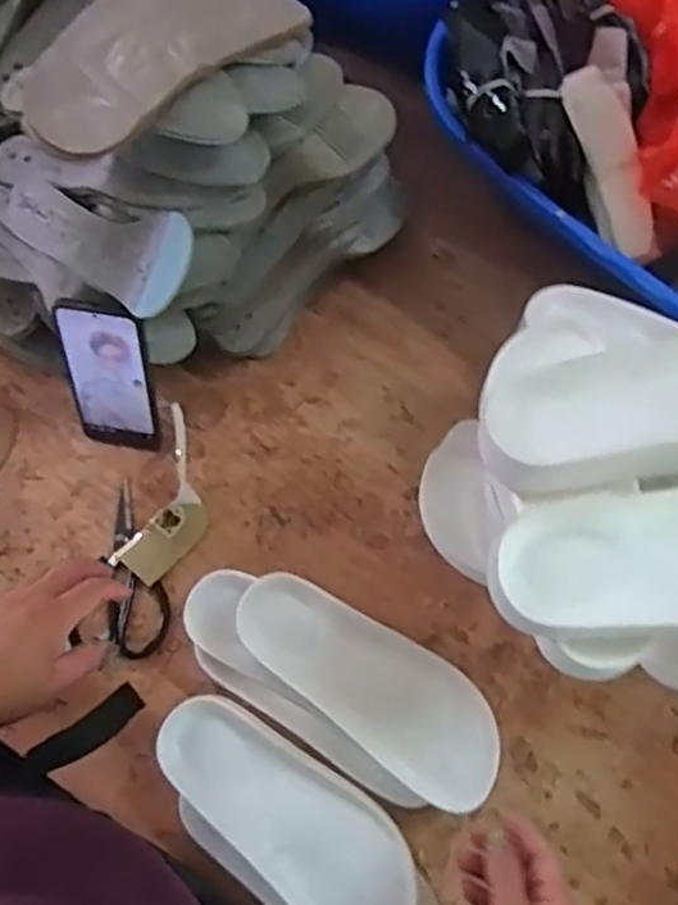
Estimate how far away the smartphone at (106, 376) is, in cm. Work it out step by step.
Edge pixels: (91, 303), (126, 446)
True span across the view ≈ 13.5 cm
Span in the image = √((126 − 91)² + (446 − 303)²) = 147 px
Focal length ≈ 780 px
Depth = focal length × true span ÷ span in the image = 780 × 13.5 ÷ 147 = 71.6 cm
